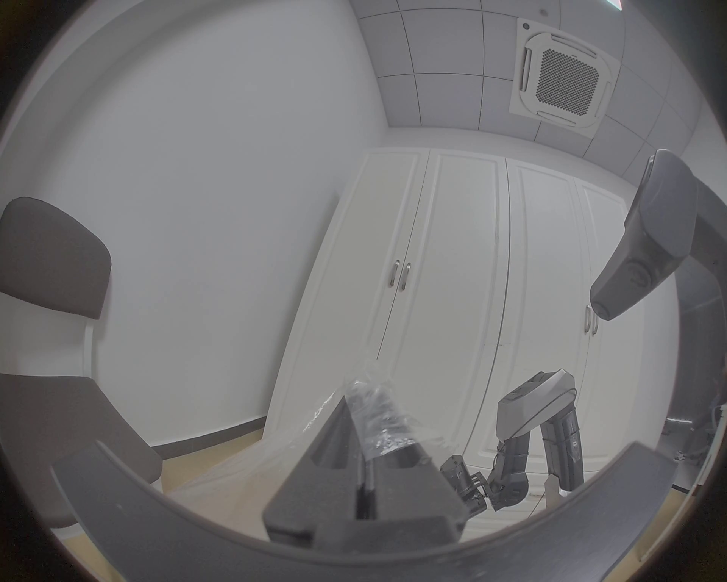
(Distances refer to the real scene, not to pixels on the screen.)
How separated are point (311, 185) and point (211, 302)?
0.796m

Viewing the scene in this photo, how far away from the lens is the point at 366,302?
2.481 feet

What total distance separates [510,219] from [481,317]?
431mm

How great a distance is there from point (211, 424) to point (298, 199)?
1.211 meters

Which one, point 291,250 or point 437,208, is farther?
point 291,250

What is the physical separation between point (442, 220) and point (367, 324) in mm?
518

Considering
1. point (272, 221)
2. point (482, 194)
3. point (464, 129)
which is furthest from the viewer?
point (464, 129)

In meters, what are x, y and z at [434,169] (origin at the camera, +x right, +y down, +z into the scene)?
(0.344, -0.592, 0.819)

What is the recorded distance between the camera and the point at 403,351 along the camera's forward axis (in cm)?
66.9

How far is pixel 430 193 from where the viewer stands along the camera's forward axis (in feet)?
2.606

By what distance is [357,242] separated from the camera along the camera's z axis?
2.760 feet

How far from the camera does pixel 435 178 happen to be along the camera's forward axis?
2.641ft

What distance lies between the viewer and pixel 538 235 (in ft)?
1.973

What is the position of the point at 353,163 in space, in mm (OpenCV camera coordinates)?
(-73, -964, 1316)

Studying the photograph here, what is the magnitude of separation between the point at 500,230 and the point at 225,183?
1065 millimetres

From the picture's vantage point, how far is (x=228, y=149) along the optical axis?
53.0 cm

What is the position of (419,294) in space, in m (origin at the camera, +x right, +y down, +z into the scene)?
(0.206, 0.008, 0.705)

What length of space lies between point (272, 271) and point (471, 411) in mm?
1019

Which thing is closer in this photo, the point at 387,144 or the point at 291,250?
the point at 291,250

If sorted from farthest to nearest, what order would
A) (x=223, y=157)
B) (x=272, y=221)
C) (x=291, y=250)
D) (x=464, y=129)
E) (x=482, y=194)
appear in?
(x=464, y=129)
(x=291, y=250)
(x=272, y=221)
(x=482, y=194)
(x=223, y=157)

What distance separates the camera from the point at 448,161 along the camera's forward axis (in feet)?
2.649

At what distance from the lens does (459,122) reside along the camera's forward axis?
4.676 ft

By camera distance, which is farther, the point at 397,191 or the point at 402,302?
the point at 397,191
